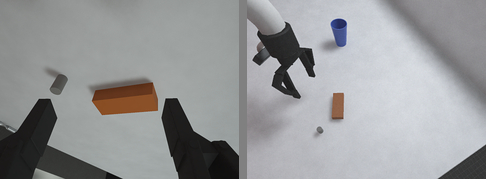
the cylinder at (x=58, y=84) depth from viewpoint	240 millimetres
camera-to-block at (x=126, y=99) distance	238 millimetres
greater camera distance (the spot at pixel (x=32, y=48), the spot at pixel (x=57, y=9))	the spot at pixel (x=32, y=48)
